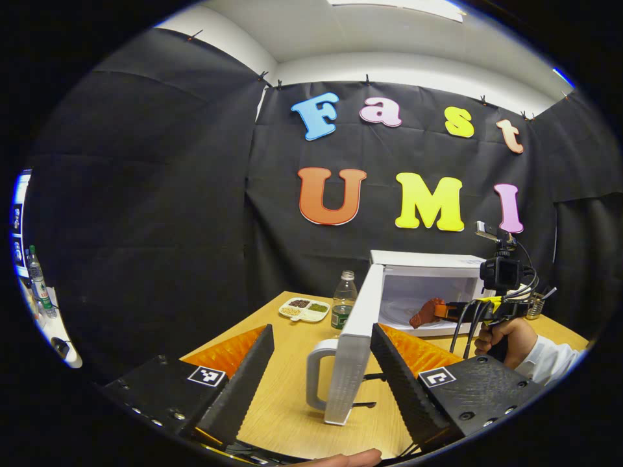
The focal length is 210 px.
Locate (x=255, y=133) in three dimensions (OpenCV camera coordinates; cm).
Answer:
(-30.6, -59.4, 95.3)

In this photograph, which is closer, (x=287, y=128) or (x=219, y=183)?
(x=219, y=183)

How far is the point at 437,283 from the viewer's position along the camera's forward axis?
0.509 meters

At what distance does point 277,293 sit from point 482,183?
1.207m

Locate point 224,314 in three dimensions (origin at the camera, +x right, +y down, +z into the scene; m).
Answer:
(-0.392, 0.400, 0.796)

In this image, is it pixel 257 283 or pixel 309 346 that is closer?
pixel 309 346

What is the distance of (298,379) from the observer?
302 mm

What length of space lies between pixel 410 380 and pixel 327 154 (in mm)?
1006

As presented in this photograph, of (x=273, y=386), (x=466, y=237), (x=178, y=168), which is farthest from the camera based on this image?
(x=466, y=237)

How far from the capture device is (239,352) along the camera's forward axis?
0.320 ft

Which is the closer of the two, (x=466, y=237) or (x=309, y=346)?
(x=309, y=346)

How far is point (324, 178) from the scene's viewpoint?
92.2 cm

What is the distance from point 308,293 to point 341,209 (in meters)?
0.463

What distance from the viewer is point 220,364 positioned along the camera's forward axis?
0.080 meters

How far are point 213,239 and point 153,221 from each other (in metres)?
0.270

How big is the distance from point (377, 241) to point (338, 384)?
78.6cm

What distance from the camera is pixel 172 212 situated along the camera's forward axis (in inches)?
24.41

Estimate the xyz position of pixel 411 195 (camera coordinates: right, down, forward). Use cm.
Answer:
(45.2, -20.0, 85.6)

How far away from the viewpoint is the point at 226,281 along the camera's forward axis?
82.0 cm

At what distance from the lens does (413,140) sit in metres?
0.853

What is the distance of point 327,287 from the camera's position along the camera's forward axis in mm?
900

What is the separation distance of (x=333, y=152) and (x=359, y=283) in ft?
2.307

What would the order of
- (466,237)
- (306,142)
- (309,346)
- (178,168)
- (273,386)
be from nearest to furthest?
1. (273,386)
2. (309,346)
3. (178,168)
4. (466,237)
5. (306,142)
